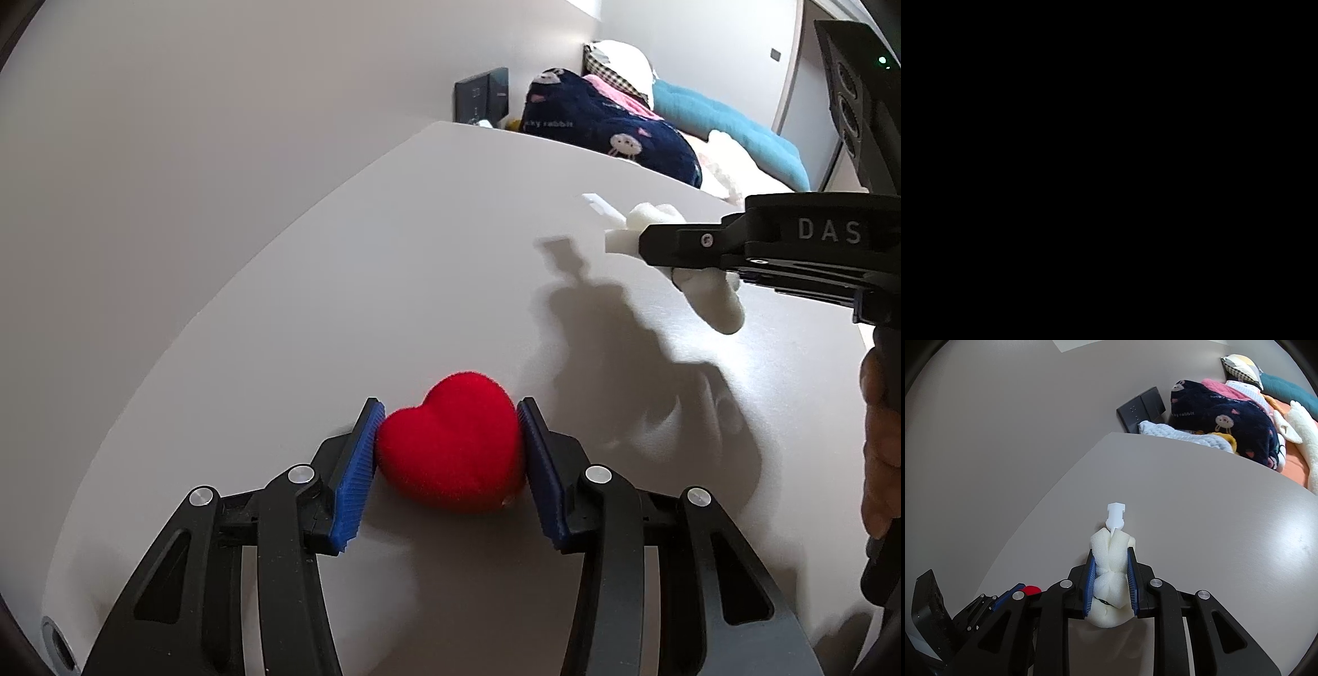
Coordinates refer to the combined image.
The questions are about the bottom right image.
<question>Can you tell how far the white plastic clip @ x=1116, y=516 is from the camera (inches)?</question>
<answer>I'd estimate 6.0 in.</answer>
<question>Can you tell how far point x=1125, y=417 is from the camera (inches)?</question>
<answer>I'd estimate 12.7 in.</answer>
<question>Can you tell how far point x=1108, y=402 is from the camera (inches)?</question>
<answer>I'd estimate 11.2 in.</answer>
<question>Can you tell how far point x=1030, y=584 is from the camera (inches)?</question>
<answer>I'd estimate 7.3 in.</answer>
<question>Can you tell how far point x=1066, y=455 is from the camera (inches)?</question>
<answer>I'd estimate 11.2 in.</answer>
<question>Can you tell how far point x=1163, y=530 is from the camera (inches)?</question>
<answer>I'd estimate 5.9 in.</answer>
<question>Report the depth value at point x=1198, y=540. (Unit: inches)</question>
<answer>Roughly 5.1 in.</answer>
